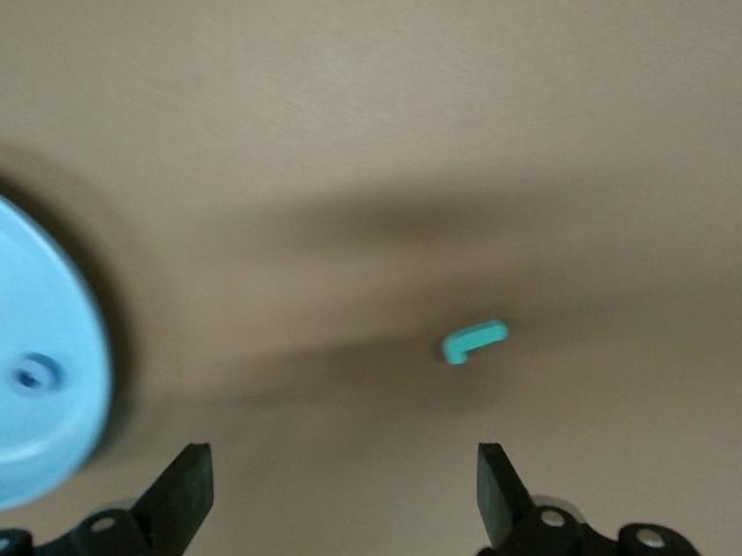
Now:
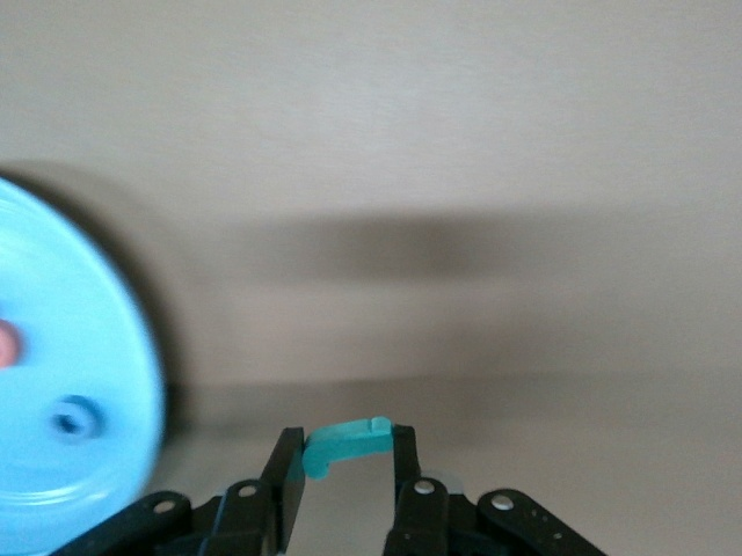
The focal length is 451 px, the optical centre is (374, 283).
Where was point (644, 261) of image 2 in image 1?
[515, 152]
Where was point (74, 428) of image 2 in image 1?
[35, 382]
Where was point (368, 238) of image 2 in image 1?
[268, 168]
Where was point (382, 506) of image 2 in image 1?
[328, 413]
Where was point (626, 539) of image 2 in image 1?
[546, 407]
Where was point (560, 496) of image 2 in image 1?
[482, 378]
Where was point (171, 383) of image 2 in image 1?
[119, 331]
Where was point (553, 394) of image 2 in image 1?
[458, 286]
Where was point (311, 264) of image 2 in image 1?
[222, 200]
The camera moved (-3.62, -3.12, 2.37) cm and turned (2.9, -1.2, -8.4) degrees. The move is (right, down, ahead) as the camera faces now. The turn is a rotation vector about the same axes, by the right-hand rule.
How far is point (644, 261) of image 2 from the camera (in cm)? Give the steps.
Same point in image 1: (515, 152)
Lens distortion: small
Corrected for the turn = (515, 152) rotated by (-2.9, 1.2, 8.4) degrees = (540, 198)
Parallax in x = 540 - 644 = -104 px
Pixels from centre = 540 - 374 = 166 px
Depth = (focal length · move right - pixels from centre · move ahead) / parallax = (451 · (-3.62) - 166 · 2.37) / (-104) = (-1632.62 - 393.42) / (-104) = -2026.04 / (-104) = 19.5 cm
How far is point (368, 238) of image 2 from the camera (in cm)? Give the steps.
Same point in image 1: (268, 168)
Lens distortion: small
Corrected for the turn = (268, 168) rotated by (-2.9, 1.2, 8.4) degrees = (295, 179)
Parallax in x = 295 - 368 = -73 px
Pixels from centre = 295 - 374 = -79 px
Depth = (focal length · move right - pixels from centre · move ahead) / parallax = (451 · (-3.62) - (-79) · 2.37) / (-73) = (-1632.62 - (-187.23)) / (-73) = -1445.39 / (-73) = 19.8 cm
